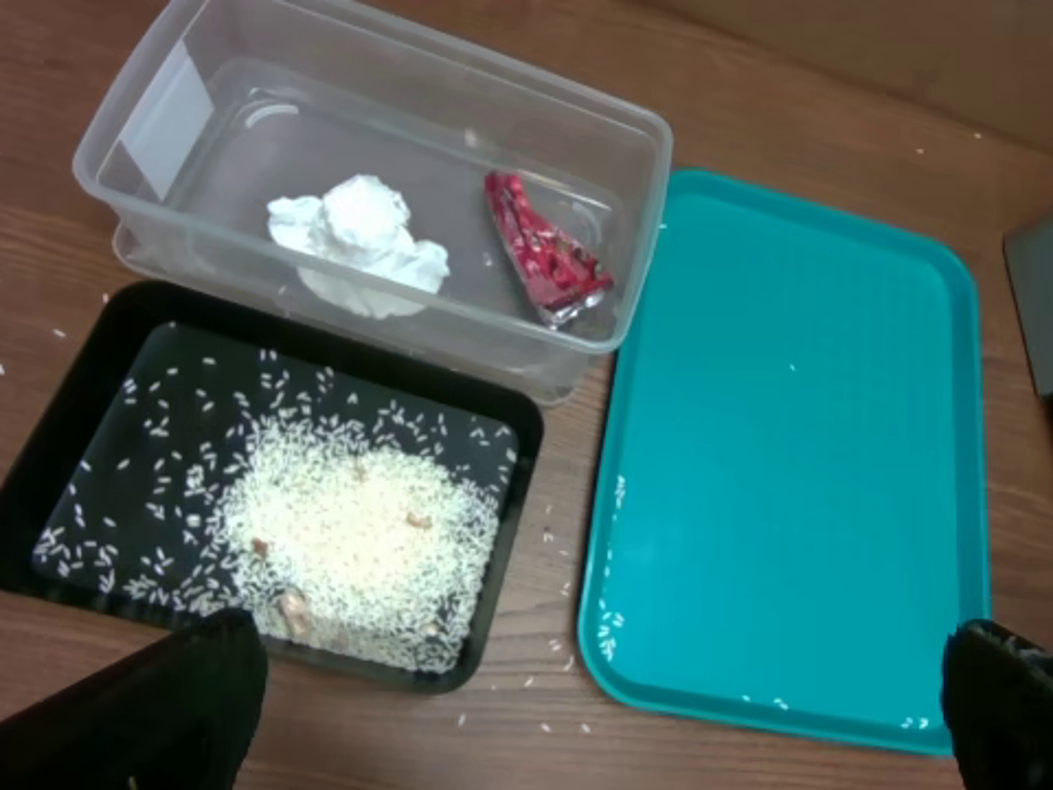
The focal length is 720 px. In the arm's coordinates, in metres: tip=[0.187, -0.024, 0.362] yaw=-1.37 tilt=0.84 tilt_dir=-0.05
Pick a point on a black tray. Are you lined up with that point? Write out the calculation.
Black tray: at (36, 505)
Going straight down, the gripper lands at: (441, 653)
Offset right in the picture ≈ -0.227 m
Offset up in the picture ≈ 0.074 m
Picture right, in the arm's axes = (cos(yaw), sin(yaw)) = (cos(-1.37), sin(-1.37)) = (0.199, -0.980)
Picture up, in the arm's axes = (-sin(yaw), cos(yaw)) = (0.980, 0.199)
Move = offset right × picture right + offset up × picture up = -0.227 × (0.199, -0.980) + 0.074 × (0.980, 0.199) = (0.027, 0.237) m
Target = tip + move = (0.187, -0.024) + (0.027, 0.237) = (0.214, 0.213) m
Length of the move = √(0.027² + 0.237²) = 0.239 m
Lined up (within 0.02 m)? 0.239 ≥ 0.02, so no
